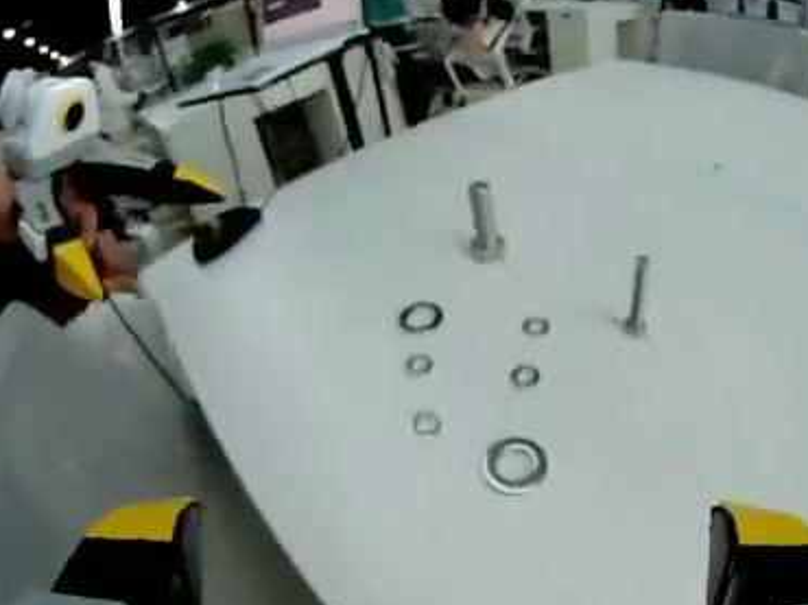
<question>Work out how far the washer at [512, 446] is from the camera's viewpoint.</question>
<answer>25.0 cm.</answer>
<question>Tell me the width of the washer at [512, 446] in the real world.</question>
<answer>3.3 cm.</answer>
